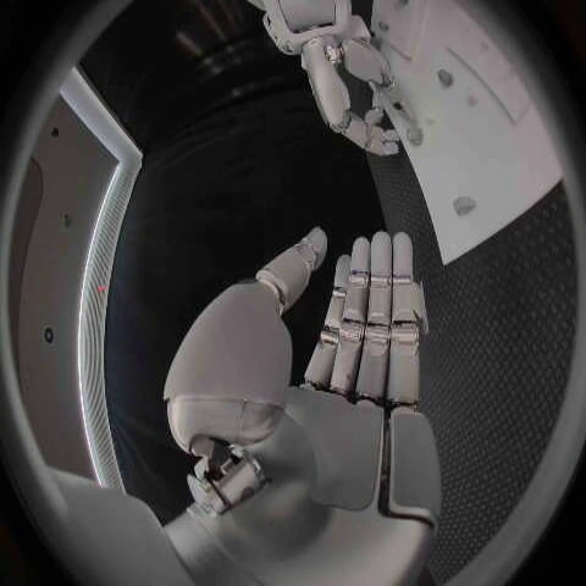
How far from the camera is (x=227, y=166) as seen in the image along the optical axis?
833mm

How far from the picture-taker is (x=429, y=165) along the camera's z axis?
168mm

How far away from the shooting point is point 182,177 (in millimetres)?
923

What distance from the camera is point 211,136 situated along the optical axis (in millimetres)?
955

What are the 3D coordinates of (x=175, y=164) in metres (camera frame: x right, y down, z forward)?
(-0.971, -0.837, 0.994)

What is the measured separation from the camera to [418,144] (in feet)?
0.571

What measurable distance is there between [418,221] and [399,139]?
0.420ft

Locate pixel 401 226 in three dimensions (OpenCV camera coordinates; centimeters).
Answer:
(21.5, -10.9, 29.2)

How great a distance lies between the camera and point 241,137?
87.1 centimetres

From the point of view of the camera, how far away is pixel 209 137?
0.960 meters

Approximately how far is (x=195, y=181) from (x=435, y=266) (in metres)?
1.213

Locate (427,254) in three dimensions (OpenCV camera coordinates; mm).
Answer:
(213, -50, 218)

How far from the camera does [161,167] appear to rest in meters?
1.040

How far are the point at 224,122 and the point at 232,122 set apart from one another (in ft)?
0.335

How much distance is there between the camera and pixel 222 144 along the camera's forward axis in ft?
2.962
